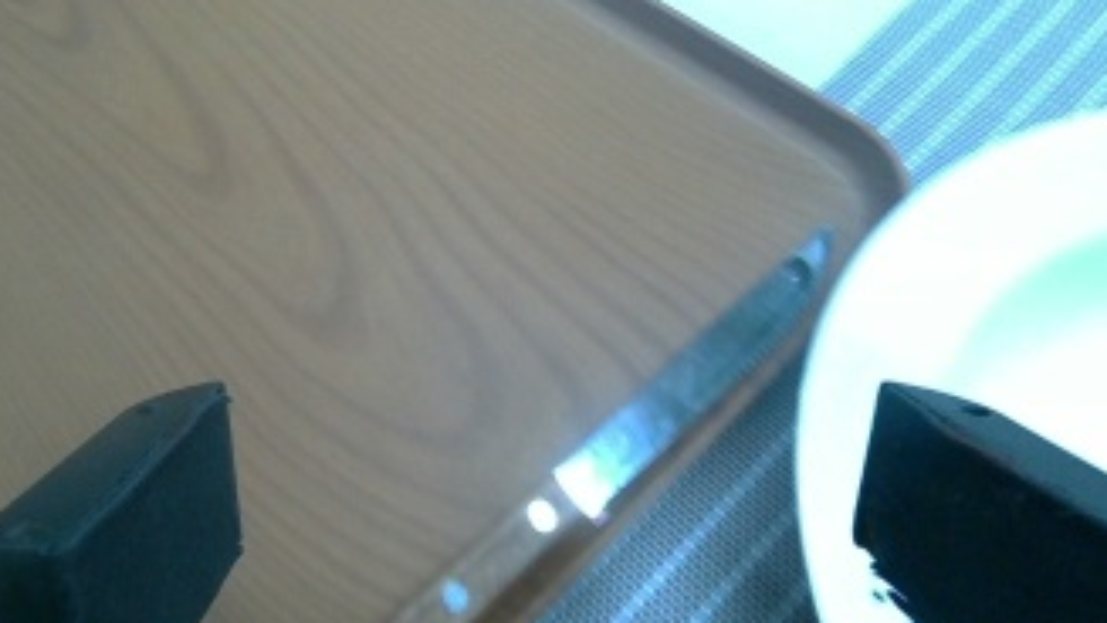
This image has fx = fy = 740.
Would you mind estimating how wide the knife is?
1.6 cm
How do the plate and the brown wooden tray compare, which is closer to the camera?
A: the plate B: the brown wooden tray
A
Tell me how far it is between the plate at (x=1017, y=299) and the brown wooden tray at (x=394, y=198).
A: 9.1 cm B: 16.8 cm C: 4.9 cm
B
